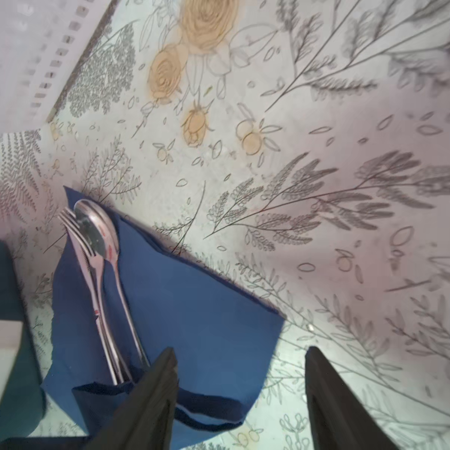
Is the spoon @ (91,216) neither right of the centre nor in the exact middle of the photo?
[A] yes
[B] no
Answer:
A
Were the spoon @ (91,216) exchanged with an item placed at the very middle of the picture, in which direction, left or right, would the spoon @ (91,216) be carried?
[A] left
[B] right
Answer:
B
